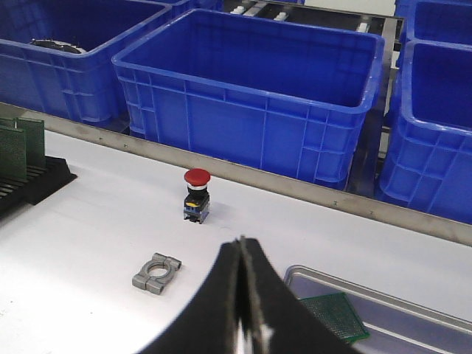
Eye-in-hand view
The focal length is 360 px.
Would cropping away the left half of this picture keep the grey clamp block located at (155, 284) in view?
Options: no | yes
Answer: no
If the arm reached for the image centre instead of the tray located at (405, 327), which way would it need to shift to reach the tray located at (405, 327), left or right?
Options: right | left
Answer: right
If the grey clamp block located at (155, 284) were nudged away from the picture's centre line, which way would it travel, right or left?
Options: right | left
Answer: left
